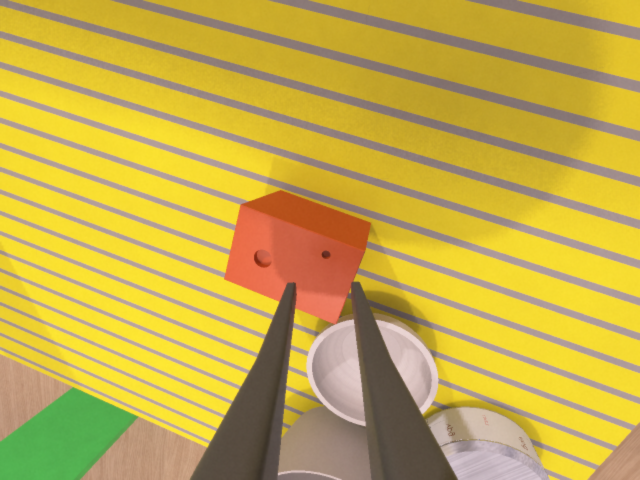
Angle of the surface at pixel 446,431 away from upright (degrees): 0
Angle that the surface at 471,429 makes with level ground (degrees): 90
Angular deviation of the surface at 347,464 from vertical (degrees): 4
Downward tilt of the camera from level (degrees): 69
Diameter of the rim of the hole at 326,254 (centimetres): 0.5
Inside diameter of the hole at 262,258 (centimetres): 1.0
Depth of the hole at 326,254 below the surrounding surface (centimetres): 0.3
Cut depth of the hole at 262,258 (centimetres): 0.4
